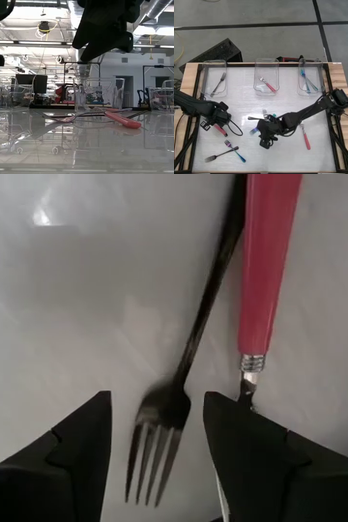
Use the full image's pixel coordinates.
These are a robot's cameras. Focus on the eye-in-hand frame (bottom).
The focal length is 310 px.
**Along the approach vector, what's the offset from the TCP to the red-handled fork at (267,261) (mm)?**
55

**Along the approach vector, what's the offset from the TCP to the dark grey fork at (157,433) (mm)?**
80

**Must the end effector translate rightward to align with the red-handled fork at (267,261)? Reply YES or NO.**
YES

